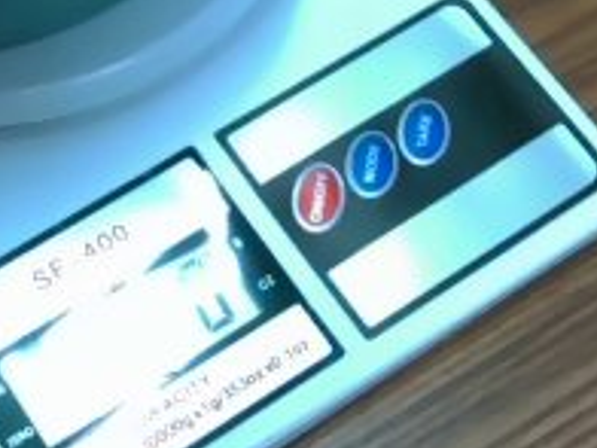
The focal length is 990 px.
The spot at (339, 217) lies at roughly 21.6cm from the camera.
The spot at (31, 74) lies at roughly 20.5cm from the camera.
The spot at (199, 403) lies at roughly 19.5cm from the camera.
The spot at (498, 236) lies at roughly 22.0cm from the camera.
